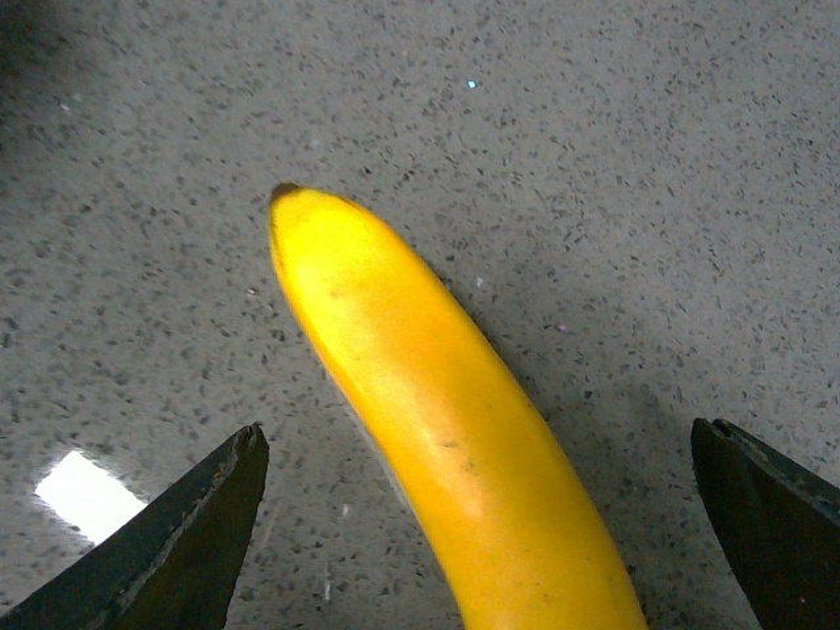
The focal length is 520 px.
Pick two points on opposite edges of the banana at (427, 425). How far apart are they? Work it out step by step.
True size ≈ 3.3 cm
Opposite edges: (381, 451), (514, 378)
Size in the image = √((514 − 381)² + (451 − 378)²) = 152 px
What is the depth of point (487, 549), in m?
0.10
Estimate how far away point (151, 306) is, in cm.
14.4
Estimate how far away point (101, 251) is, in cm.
14.7
